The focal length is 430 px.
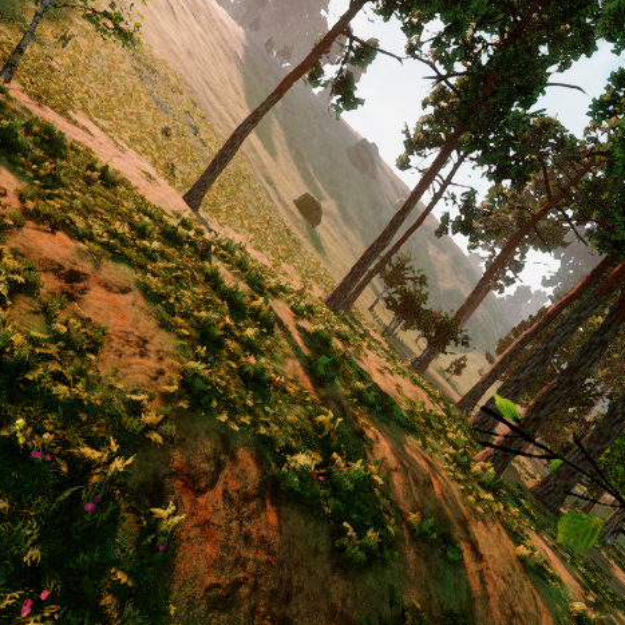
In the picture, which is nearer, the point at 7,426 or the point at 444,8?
the point at 7,426

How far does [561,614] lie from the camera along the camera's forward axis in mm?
9036

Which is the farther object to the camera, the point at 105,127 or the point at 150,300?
the point at 105,127

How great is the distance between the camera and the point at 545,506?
20.1 meters

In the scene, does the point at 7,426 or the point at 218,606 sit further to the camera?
the point at 218,606

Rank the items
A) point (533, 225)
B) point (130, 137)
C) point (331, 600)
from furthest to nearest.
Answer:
point (533, 225) → point (130, 137) → point (331, 600)

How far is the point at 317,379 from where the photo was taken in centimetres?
944

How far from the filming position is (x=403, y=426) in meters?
10.8

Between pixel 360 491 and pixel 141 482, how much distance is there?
4.07 metres

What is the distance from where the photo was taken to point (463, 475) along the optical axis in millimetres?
11037

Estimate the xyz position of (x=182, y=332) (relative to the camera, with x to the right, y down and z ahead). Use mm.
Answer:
(-2149, 323, 6836)

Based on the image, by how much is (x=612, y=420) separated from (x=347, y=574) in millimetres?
18695

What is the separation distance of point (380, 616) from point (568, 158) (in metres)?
40.3

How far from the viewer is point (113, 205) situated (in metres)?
8.73

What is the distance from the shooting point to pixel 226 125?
1565 inches

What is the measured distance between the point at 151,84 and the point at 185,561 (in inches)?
1269

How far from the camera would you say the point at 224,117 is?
4048 centimetres

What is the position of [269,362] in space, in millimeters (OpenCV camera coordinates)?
(-890, 976, 8452)

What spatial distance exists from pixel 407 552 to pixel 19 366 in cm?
640

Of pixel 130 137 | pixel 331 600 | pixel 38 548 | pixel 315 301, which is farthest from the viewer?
pixel 315 301

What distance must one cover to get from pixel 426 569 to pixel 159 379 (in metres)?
5.39

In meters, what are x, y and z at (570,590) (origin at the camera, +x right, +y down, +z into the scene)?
(5.67, 6.18, 10.08)

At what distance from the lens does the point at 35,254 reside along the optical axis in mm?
5358
